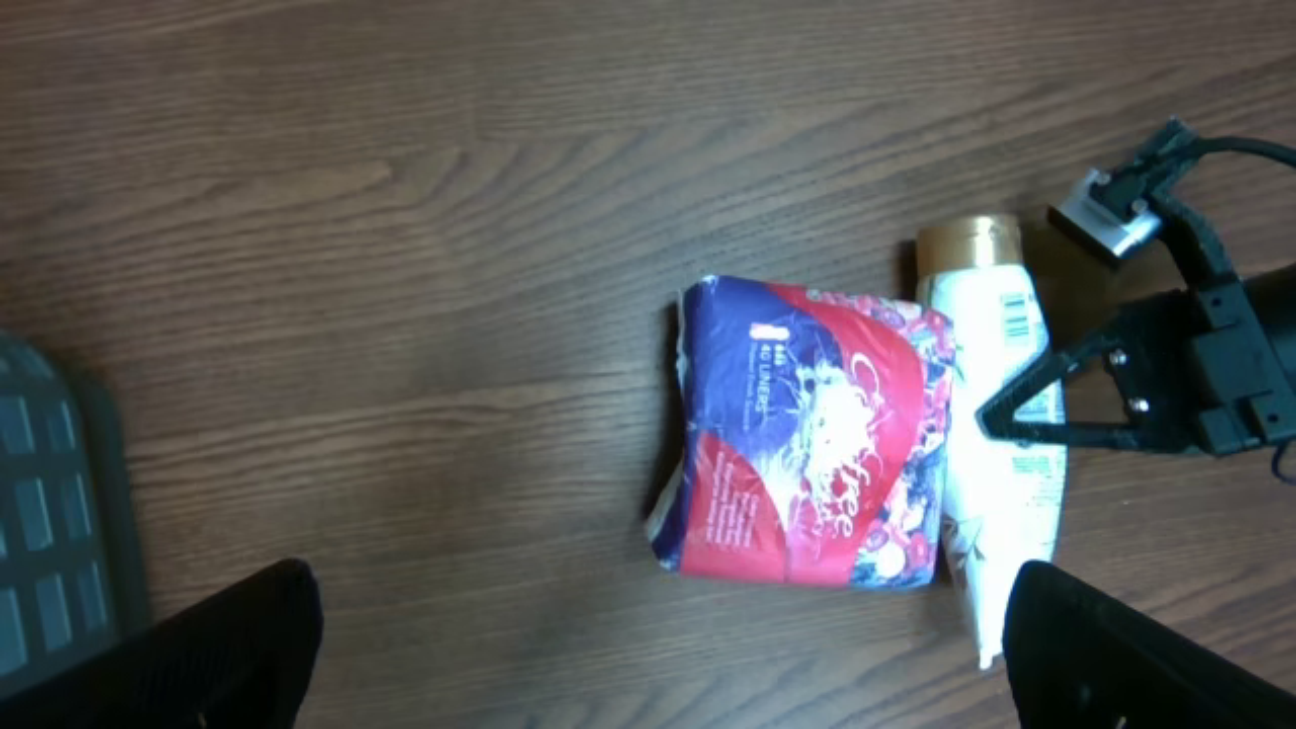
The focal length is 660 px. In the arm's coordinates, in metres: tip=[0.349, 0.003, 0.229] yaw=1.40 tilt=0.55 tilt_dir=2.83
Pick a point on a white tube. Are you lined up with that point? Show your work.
White tube: at (1005, 476)
Spot straight below the gripper: (610, 473)
Error right in the image ≈ 0.185 m
Error up in the image ≈ 0.003 m
Image right, in the arm's axes = (cos(yaw), sin(yaw)) = (cos(1.40), sin(1.40)) = (0.170, 0.985)
Image up, in the arm's axes = (-sin(yaw), cos(yaw)) = (-0.985, 0.170)
Move = error right × image right + error up × image up = 0.185 × (0.170, 0.985) + 0.003 × (-0.985, 0.170) = (0.028, 0.183) m
Goal = tip + move = (0.349, 0.003) + (0.028, 0.183) = (0.377, 0.186) m
Length of the move = √(0.028² + 0.183²) = 0.185 m
Lined up (within 0.02 m)? 0.185 ≥ 0.02, so no
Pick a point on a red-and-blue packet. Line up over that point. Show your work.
Red-and-blue packet: at (798, 503)
Spot straight below the gripper: (610, 473)
Error right in the image ≈ 0.078 m
Error up in the image ≈ -0.007 m
Image right, in the arm's axes = (cos(yaw), sin(yaw)) = (cos(1.40), sin(1.40)) = (0.170, 0.985)
Image up, in the arm's axes = (-sin(yaw), cos(yaw)) = (-0.985, 0.170)
Move = error right × image right + error up × image up = 0.078 × (0.170, 0.985) + (-0.007) × (-0.985, 0.170) = (0.020, 0.076) m
Goal = tip + move = (0.349, 0.003) + (0.020, 0.076) = (0.369, 0.079) m
Length of the move = √(0.020² + 0.076²) = 0.079 m
Already lined up (within 0.02 m)? 0.079 ≥ 0.02, so no
